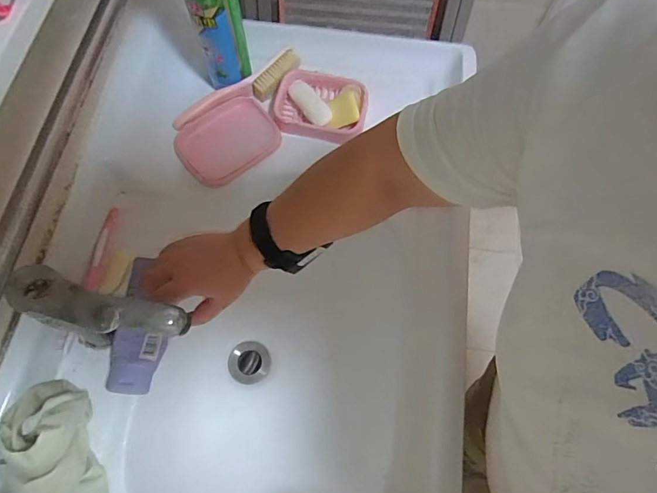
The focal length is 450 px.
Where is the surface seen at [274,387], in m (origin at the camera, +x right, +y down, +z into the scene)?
(-0.074, 0.198, 0.626)

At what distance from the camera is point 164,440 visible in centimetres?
55.5

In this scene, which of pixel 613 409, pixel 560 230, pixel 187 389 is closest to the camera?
pixel 613 409

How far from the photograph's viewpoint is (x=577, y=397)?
232mm

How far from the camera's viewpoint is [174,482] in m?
0.524

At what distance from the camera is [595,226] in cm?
22.5

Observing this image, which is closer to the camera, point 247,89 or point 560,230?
point 560,230

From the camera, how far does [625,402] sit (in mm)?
208

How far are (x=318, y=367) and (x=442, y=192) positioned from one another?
38.2cm

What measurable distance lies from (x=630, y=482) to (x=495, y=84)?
0.724 feet

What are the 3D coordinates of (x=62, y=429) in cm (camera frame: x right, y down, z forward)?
(-24.3, 16.7, 41.1)

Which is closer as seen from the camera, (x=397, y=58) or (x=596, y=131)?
(x=596, y=131)

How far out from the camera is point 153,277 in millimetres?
477

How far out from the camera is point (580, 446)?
228 millimetres

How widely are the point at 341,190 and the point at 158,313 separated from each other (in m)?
0.210

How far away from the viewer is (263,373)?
63.8 centimetres

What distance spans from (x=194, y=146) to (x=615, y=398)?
1.792 ft

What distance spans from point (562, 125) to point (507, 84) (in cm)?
5.0

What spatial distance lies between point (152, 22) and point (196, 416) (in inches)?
21.07

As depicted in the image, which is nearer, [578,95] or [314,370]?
[578,95]

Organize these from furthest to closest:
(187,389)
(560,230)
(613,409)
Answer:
(187,389), (560,230), (613,409)

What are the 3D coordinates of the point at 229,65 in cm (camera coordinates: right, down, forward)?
(-13.0, -23.9, 60.1)

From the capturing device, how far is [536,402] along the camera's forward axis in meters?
0.262
